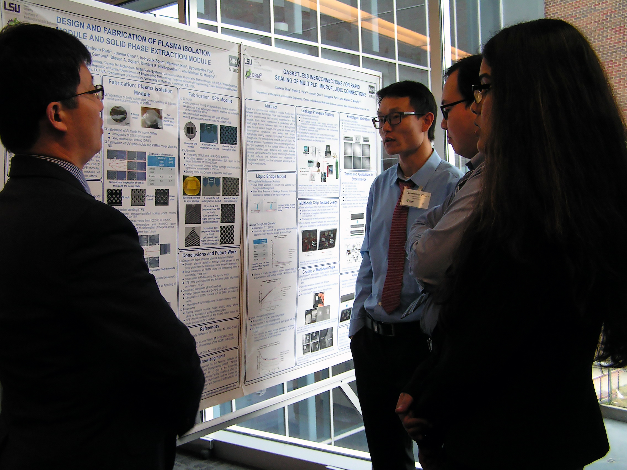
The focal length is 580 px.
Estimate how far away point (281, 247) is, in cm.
176.6
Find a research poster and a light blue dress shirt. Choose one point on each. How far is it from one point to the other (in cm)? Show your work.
Research poster: pixel (301, 208), depth ≈ 181.9 cm
Light blue dress shirt: pixel (380, 238), depth ≈ 171.6 cm
Offset across the image ≈ 25.0 cm
Depth offset = 181.9 - 171.6 = 10.3 cm
Distance = sqrt(offset across the image^2 + depth offset^2) = sqrt(25.0^2 + 10.3^2) = 27.0 cm
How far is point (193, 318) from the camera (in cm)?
159.7
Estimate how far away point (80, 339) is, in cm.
100.8
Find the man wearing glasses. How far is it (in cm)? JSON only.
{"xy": [443, 217], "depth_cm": 120.6}
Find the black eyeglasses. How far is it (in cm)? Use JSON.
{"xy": [392, 118], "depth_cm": 176.5}
